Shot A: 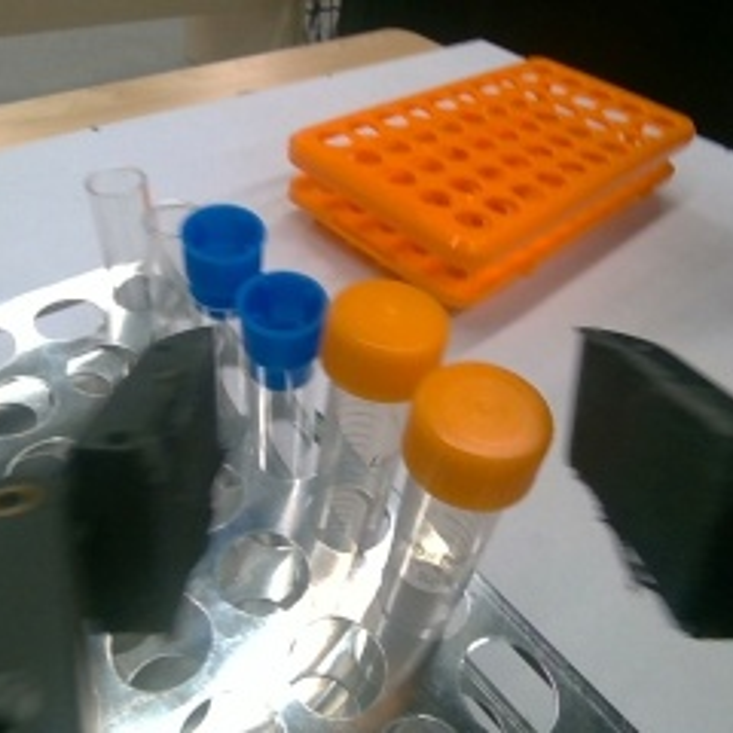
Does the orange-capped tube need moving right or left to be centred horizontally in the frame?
Left.

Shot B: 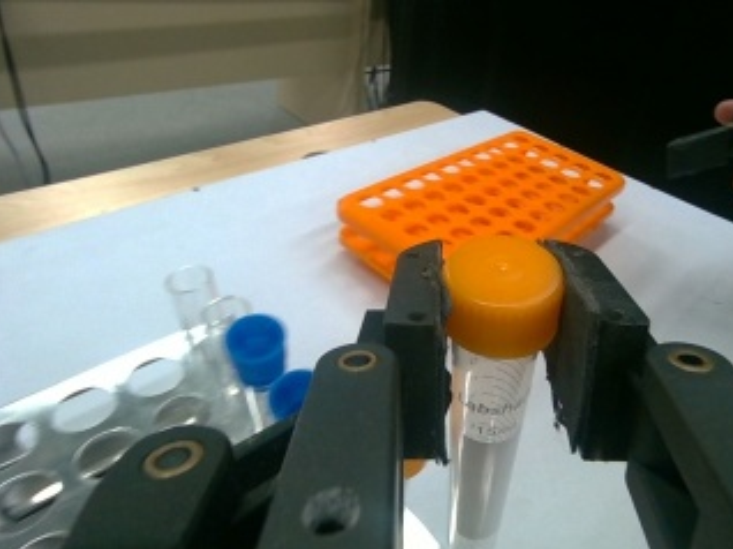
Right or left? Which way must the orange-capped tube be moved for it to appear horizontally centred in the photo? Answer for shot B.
Left.

